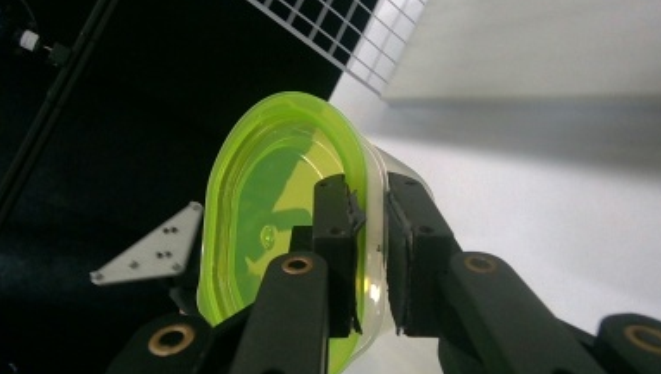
Estimate depth: the point at (73, 209). [centimetres]
=> 103.4 cm
Of the point at (258, 43) and the point at (61, 268), which has the smaller depth?
=> the point at (61, 268)
Depth-wise, which is further back, the point at (587, 200) or the point at (130, 147)?
=> the point at (130, 147)
How far is the point at (466, 56) from where the picture was taken in centimetres?
=> 32.2 cm
